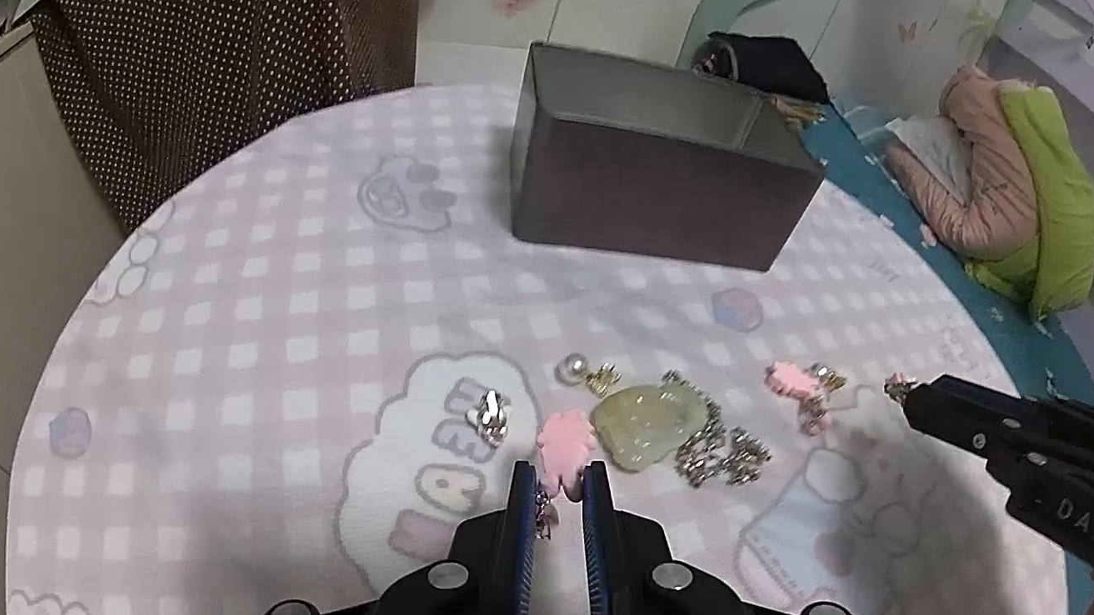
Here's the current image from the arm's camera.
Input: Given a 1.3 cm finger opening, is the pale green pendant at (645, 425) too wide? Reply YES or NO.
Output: YES
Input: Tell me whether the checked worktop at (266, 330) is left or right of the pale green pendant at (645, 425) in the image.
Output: left
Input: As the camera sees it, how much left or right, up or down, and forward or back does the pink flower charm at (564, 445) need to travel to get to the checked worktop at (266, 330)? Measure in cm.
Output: left 11.6 cm / up 3.9 cm / forward 0.9 cm
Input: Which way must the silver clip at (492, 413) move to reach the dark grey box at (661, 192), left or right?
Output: right
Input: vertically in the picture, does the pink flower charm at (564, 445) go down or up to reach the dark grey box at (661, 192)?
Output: up
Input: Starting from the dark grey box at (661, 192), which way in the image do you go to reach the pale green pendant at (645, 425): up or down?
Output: down
